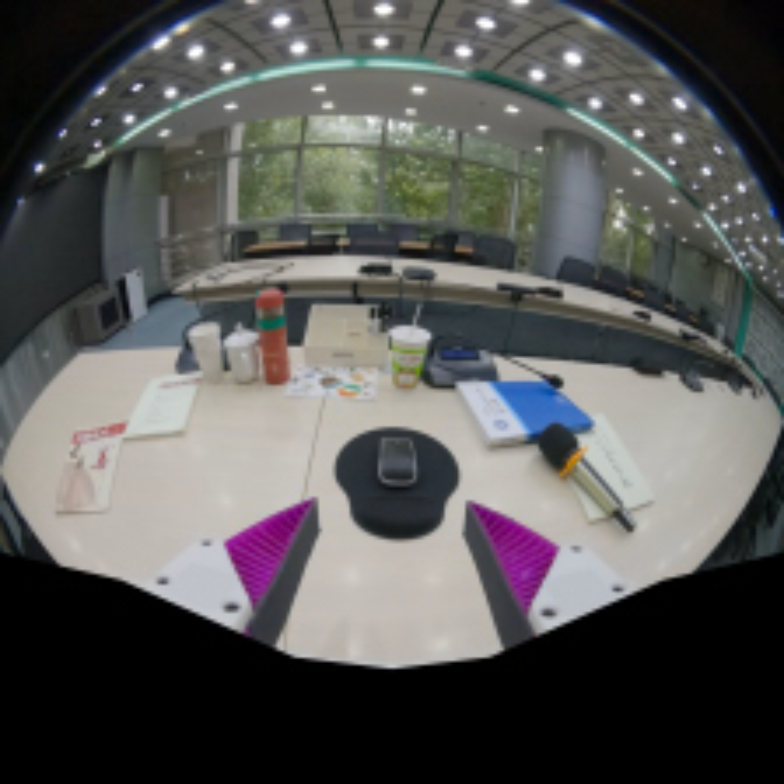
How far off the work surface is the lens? 38.8 cm
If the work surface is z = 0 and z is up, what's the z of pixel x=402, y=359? 8.4 cm
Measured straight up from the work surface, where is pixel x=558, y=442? 5.8 cm
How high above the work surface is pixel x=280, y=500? 0.0 cm
